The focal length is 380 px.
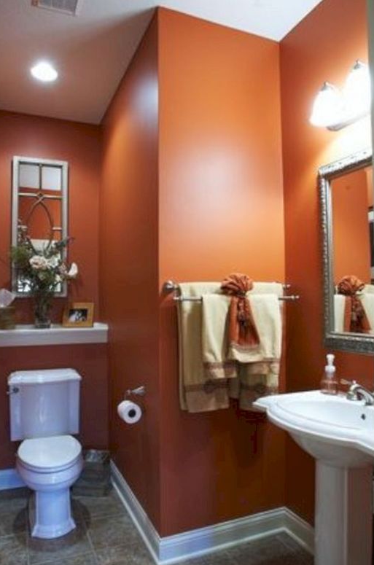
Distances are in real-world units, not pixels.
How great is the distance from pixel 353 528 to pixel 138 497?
120 cm

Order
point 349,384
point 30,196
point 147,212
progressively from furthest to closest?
point 30,196
point 147,212
point 349,384

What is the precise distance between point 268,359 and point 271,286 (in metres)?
0.41

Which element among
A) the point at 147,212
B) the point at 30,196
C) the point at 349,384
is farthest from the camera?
the point at 30,196

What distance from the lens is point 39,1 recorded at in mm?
1853

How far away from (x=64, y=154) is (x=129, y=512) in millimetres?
2579

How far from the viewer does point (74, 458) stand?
6.66 feet

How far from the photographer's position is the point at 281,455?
81.9 inches

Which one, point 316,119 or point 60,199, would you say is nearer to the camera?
point 316,119

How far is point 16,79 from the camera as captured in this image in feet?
8.14

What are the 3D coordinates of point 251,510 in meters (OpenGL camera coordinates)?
(0.34, -1.21, -1.99)

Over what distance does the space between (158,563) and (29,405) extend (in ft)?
3.96

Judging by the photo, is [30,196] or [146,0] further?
[30,196]

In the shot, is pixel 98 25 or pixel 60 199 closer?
pixel 98 25

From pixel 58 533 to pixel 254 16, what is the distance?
2897mm

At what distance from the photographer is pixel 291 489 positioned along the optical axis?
2.03 metres

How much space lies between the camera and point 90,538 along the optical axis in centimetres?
199

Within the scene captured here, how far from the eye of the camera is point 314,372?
189 cm

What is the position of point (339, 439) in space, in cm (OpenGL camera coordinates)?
(48, -50, -120)

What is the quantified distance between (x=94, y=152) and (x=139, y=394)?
2053 millimetres

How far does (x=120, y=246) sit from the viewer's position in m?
2.45

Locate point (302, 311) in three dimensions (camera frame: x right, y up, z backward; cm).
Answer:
(59, -15, -199)

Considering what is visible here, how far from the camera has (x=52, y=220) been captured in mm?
2958
